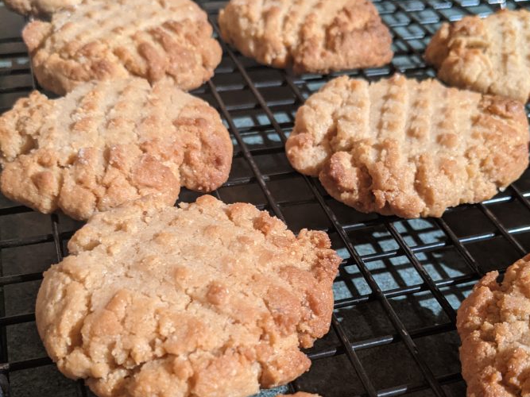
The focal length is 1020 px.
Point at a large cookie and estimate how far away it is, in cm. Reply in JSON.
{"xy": [186, 303], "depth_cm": 22.9}
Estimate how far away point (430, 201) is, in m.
0.262
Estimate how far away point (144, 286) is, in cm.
23.1
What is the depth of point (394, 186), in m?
0.260
